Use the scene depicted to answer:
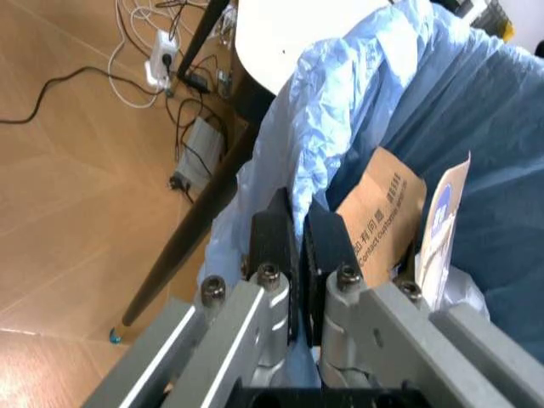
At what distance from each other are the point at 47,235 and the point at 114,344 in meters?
0.291

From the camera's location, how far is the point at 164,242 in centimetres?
92.7

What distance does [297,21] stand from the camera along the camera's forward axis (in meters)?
0.302

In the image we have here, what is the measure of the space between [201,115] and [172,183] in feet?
1.102

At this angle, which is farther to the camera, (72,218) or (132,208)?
(132,208)

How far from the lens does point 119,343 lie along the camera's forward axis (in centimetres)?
74.8

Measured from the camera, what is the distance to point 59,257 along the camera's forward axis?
0.744 m

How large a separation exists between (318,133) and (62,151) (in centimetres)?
98.4

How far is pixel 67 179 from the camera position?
0.824m

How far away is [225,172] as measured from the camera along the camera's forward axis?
41.3 centimetres

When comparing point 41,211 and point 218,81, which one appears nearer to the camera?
point 41,211

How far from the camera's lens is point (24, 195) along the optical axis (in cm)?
74.8

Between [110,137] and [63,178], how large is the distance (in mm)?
186

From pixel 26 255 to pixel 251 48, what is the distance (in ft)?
2.612

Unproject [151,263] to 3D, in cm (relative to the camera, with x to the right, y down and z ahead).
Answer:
(-37.9, 13.4, 87.8)

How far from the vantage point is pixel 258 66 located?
23.3 centimetres

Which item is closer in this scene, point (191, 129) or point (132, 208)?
point (132, 208)

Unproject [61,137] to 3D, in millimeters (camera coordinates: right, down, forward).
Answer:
(-657, -168, 856)

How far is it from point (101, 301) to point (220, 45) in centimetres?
109.7

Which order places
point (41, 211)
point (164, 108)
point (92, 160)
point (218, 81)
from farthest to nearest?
point (218, 81) → point (164, 108) → point (92, 160) → point (41, 211)

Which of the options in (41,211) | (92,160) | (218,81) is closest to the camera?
(41,211)

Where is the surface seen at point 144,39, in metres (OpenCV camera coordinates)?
(-0.548, -0.554, 1.192)

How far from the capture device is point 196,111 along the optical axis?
1222 millimetres
